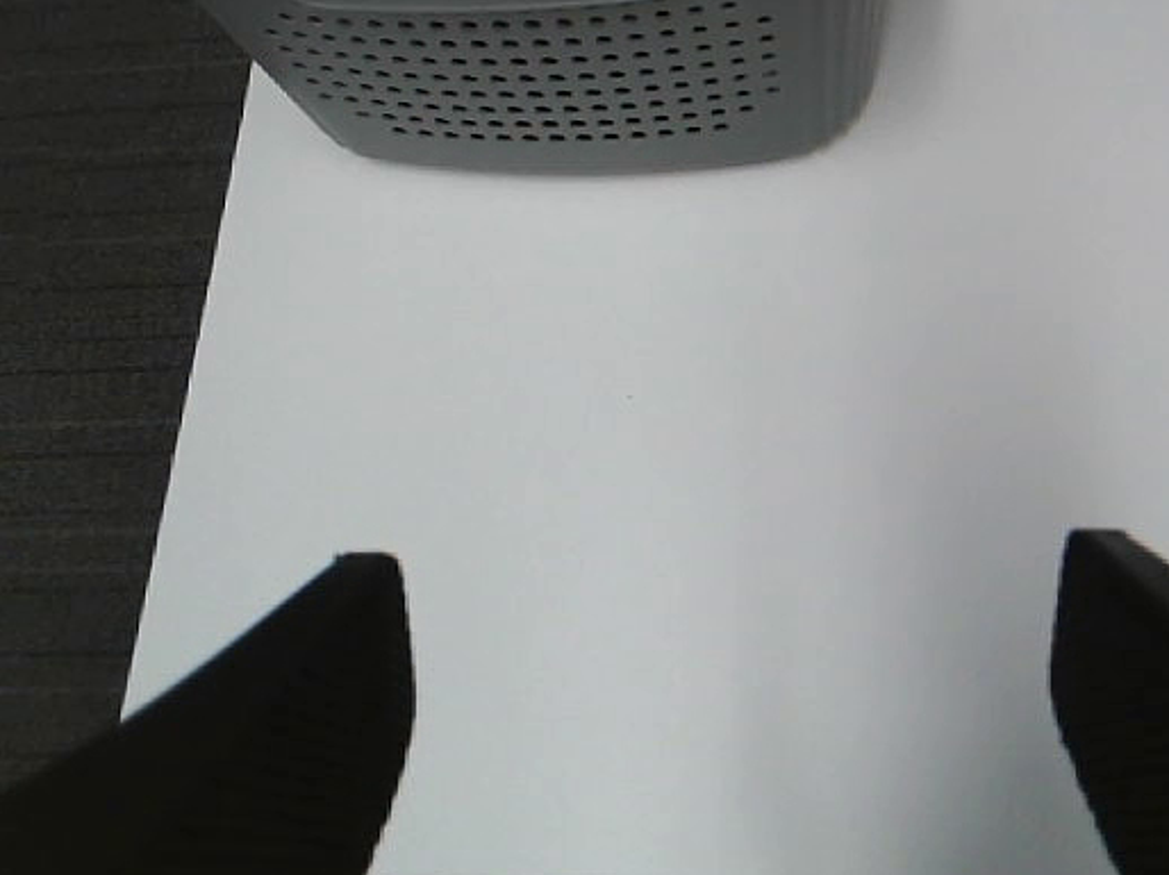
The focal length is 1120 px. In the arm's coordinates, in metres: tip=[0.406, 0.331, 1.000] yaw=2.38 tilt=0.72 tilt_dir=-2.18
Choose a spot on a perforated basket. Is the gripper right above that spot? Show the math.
Perforated basket: at (683, 30)
Where the gripper would land: (808, 696)
Offset right in the image ~ -0.032 m
Offset up in the image ~ 0.197 m
Image right, in the arm's axes = (cos(yaw), sin(yaw)) = (cos(2.38), sin(2.38)) = (-0.724, 0.690)
Image up, in the arm's axes = (-sin(yaw), cos(yaw)) = (-0.690, -0.724)
Move = offset right * image right + offset up * image up = -0.032 * (-0.724, 0.690) + 0.197 * (-0.690, -0.724) = (-0.113, -0.165) m
Goal = tip + move = (0.406, 0.331) + (-0.113, -0.165) = (0.293, 0.166) m
Length of the move = sqrt((-0.113)**2 + (-0.165)**2) = 0.200 m
Lined up (within 0.02 m)? 0.200 >= 0.02, so no
